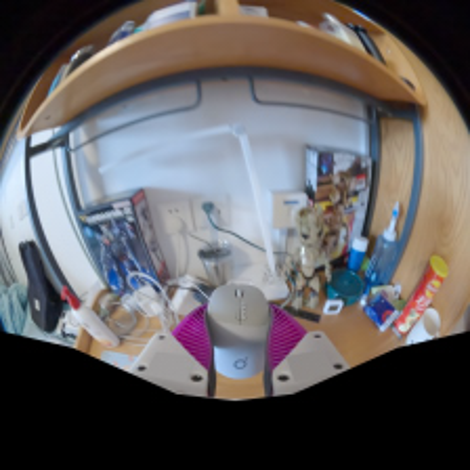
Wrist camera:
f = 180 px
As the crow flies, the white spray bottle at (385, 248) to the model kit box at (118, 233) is 67.9 centimetres.
